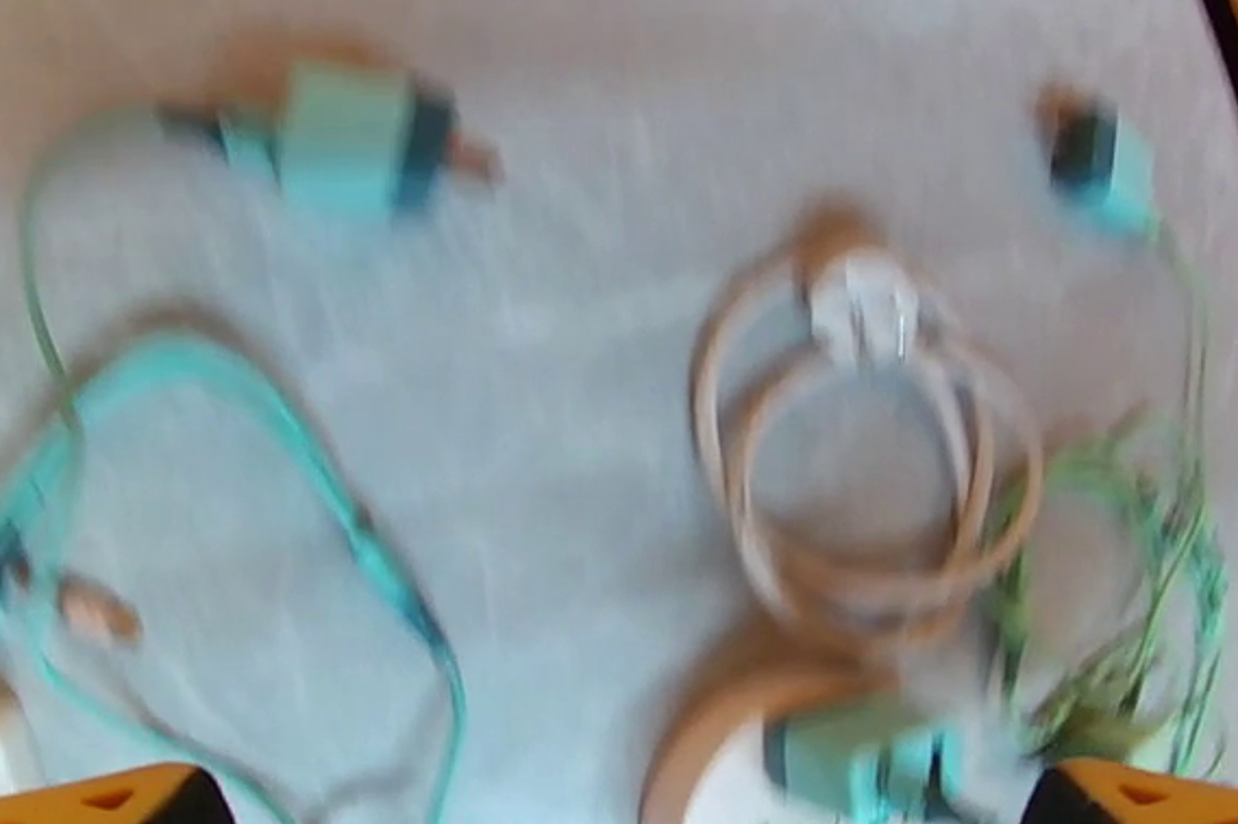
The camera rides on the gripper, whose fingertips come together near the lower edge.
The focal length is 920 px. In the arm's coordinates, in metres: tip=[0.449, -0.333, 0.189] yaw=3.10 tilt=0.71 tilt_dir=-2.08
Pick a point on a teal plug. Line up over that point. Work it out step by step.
Teal plug: pixel (864, 759)
Where the gripper would land: (396, 612)
Gap right in the image ≈ 0.105 m
Gap up in the image ≈ -0.035 m
Image right, in the arm's axes = (cos(yaw), sin(yaw)) = (cos(3.10), sin(3.10)) = (-0.999, 0.042)
Image up, in the arm's axes = (-sin(yaw), cos(yaw)) = (-0.042, -0.999)
Move = gap right × image right + gap up × image up = 0.105 × (-0.999, 0.042) + (-0.035) × (-0.042, -0.999) = (-0.103, 0.039) m
New position = tip + move = (0.449, -0.333) + (-0.103, 0.039) = (0.346, -0.294) m
Distance to move = √((-0.103)² + 0.039²) = 0.110 m
Lined up to begin with (within 0.02 m)? 0.110 ≥ 0.02, so no
